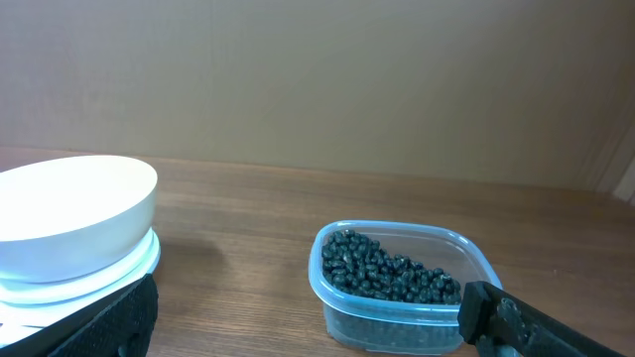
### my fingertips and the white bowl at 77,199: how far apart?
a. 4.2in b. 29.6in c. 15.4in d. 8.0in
c

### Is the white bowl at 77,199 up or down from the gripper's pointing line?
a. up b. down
b

